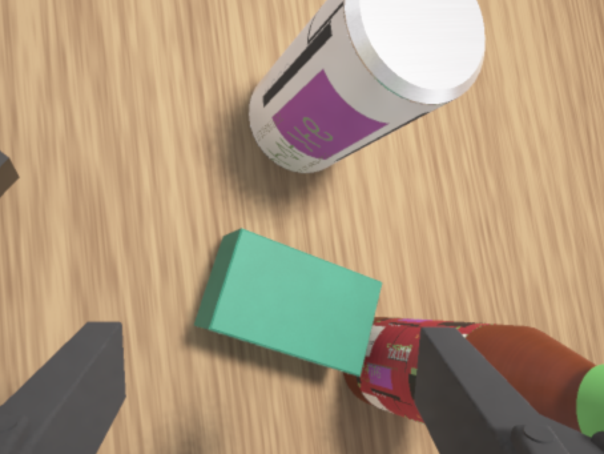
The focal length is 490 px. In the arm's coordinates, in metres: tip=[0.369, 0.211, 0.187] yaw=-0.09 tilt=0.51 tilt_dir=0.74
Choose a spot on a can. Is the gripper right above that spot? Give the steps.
Can: at (370, 60)
Going straight down, the gripper lands at: (179, 331)
Error right in the image ≈ 0.045 m
Error up in the image ≈ 0.105 m
Image right, in the arm's axes = (cos(yaw), sin(yaw)) = (cos(-0.09), sin(-0.09)) = (0.996, -0.090)
Image up, in the arm's axes = (-sin(yaw), cos(yaw)) = (0.090, 0.996)
Move = error right × image right + error up × image up = 0.045 × (0.996, -0.090) + 0.105 × (0.090, 0.996) = (0.054, 0.101) m
Goal = tip + move = (0.369, 0.211) + (0.054, 0.101) = (0.423, 0.312) m
Length of the move = √(0.054² + 0.101²) = 0.115 m
Lined up (within 0.02 m)? 0.115 ≥ 0.02, so no
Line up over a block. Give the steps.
Block: at (289, 302)
Going straight down, the gripper lands at: (179, 331)
Error right in the image ≈ 0.048 m
Error up in the image ≈ 0.016 m
Image right, in the arm's axes = (cos(yaw), sin(yaw)) = (cos(-0.09), sin(-0.09)) = (0.996, -0.090)
Image up, in the arm's axes = (-sin(yaw), cos(yaw)) = (0.090, 0.996)
Move = error right × image right + error up × image up = 0.048 × (0.996, -0.090) + 0.016 × (0.090, 0.996) = (0.049, 0.012) m
Goal = tip + move = (0.369, 0.211) + (0.049, 0.012) = (0.418, 0.223) m
Length of the move = √(0.049² + 0.012²) = 0.050 m
Lined up before the move (within 0.02 m)? 0.050 ≥ 0.02, so no
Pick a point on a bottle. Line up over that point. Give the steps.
Bottle: at (531, 373)
Going straight down, the gripper lands at: (179, 331)
Error right in the image ≈ 0.108 m
Error up in the image ≈ -0.007 m
Image right, in the arm's axes = (cos(yaw), sin(yaw)) = (cos(-0.09), sin(-0.09)) = (0.996, -0.090)
Image up, in the arm's axes = (-sin(yaw), cos(yaw)) = (0.090, 0.996)
Move = error right × image right + error up × image up = 0.108 × (0.996, -0.090) + (-0.007) × (0.090, 0.996) = (0.107, -0.017) m
Goal = tip + move = (0.369, 0.211) + (0.107, -0.017) = (0.476, 0.194) m
Length of the move = √(0.107² + (-0.017)²) = 0.108 m
Lined up before the move (within 0.02 m)? 0.108 ≥ 0.02, so no
